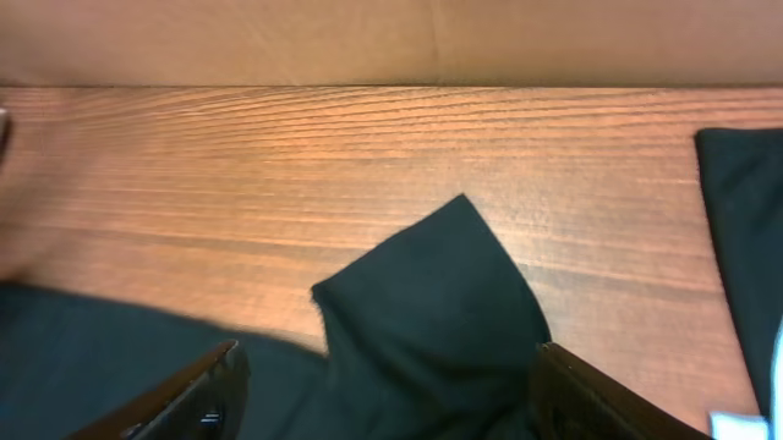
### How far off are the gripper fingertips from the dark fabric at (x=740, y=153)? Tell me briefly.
The dark fabric at (x=740, y=153) sits 346 millimetres from the gripper's fingertips.

